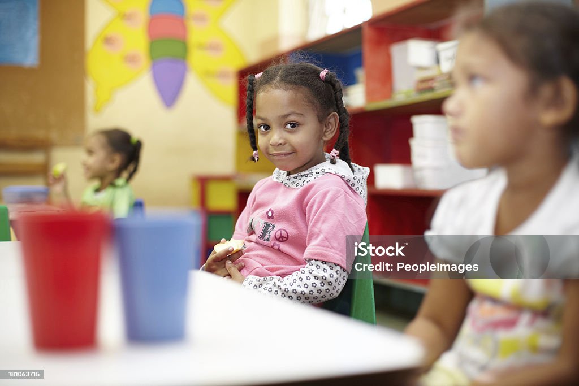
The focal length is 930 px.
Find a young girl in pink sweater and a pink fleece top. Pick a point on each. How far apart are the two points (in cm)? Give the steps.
Young girl in pink sweater: at (298, 189), depth ≈ 204.8 cm
Pink fleece top: at (299, 224), depth ≈ 202.0 cm
Offset in the image plane ≈ 7.7 cm
Depth offset = 204.8 − 202.0 = 2.8 cm
Total distance = √(offset in the image plane² + depth offset²) = √(7.7² + 2.8²) = 8.2 cm
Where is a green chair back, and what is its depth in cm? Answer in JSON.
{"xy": [357, 293], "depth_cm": 190.7}
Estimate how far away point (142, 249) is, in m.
1.16
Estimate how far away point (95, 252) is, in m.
1.15
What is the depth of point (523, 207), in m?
1.37
